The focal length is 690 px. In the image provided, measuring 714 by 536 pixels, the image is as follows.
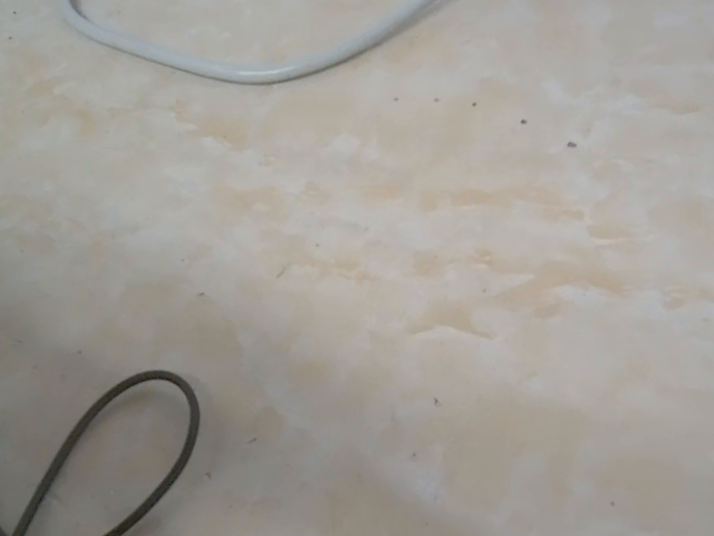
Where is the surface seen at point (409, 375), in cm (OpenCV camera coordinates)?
(1.6, 3.0, 20.0)

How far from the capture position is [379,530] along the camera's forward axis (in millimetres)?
169

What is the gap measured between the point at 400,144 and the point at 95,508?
0.531ft

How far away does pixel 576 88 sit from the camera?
0.909 feet

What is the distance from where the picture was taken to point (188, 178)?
0.903 ft

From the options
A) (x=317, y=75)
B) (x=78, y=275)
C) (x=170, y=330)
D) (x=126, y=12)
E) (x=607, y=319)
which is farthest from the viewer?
(x=126, y=12)

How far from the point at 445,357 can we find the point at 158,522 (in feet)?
0.303

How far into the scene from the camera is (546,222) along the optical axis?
0.764 ft

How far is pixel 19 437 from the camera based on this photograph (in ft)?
0.673

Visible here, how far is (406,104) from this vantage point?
286mm

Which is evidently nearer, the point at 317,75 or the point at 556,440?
the point at 556,440

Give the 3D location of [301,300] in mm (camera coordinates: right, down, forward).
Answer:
(-18, 11, 225)

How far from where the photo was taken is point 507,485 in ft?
0.565

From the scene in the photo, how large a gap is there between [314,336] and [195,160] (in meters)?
0.102

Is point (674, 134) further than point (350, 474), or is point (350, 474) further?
point (674, 134)

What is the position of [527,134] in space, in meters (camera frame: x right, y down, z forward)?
(0.063, -0.043, 0.263)

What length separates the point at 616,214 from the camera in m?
0.230

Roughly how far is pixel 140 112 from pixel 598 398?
0.724 ft

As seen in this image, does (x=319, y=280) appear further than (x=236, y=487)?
Yes

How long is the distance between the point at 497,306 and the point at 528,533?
0.230ft

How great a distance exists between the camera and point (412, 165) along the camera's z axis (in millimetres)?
261

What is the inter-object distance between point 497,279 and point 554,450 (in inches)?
2.36

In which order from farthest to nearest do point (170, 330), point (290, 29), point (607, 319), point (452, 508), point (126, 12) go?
point (126, 12) → point (290, 29) → point (170, 330) → point (607, 319) → point (452, 508)
